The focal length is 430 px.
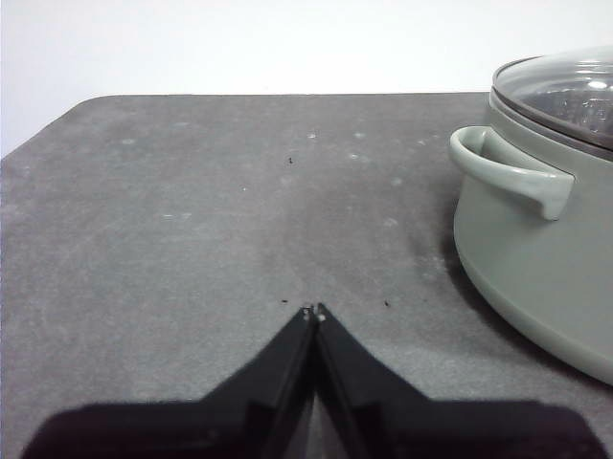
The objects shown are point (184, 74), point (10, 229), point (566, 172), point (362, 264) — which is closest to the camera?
point (566, 172)

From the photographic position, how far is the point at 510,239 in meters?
0.249

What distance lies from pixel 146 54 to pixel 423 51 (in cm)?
44.9

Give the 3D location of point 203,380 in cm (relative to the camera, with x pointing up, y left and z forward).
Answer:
(-8.4, 6.1, 24.4)

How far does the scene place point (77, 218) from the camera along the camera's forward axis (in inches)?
15.50

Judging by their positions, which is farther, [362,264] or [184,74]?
[184,74]

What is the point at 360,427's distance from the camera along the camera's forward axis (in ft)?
0.223

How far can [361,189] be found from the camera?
44.4 cm

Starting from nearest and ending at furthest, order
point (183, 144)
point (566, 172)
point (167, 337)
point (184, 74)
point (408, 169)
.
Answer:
1. point (566, 172)
2. point (167, 337)
3. point (408, 169)
4. point (183, 144)
5. point (184, 74)

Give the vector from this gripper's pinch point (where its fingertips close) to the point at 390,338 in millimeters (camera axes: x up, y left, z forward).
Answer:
(-40, -48, 137)

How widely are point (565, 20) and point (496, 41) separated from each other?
0.114 metres

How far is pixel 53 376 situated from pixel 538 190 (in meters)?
0.280

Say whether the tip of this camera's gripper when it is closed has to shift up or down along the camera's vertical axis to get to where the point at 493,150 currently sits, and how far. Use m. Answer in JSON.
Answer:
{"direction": "up", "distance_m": 0.072}

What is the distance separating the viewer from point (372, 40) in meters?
0.709

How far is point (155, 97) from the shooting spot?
2.414ft

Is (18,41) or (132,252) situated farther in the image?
(18,41)

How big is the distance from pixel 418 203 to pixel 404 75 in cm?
40.4

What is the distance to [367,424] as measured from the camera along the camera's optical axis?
6.4 centimetres

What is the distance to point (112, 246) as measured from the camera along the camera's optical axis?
0.356 metres

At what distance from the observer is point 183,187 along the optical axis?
0.444 metres

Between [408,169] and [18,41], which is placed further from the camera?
[18,41]

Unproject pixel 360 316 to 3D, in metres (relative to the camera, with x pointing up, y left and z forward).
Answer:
(-0.057, -0.031, 0.287)

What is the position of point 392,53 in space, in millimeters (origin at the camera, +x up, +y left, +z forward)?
(293, -130, 721)

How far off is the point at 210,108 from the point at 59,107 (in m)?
0.260

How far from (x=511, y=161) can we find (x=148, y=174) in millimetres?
371

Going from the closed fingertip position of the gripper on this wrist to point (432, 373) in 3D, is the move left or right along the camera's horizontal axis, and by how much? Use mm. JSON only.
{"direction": "right", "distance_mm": 67}

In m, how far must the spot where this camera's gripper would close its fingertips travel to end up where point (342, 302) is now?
0.168
